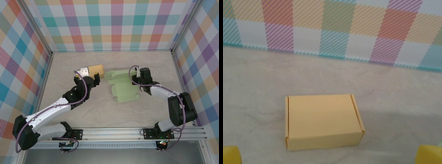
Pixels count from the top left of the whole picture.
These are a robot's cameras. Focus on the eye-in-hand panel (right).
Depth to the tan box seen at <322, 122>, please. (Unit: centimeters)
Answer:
34.4 cm
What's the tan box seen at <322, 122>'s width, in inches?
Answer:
6.0 in
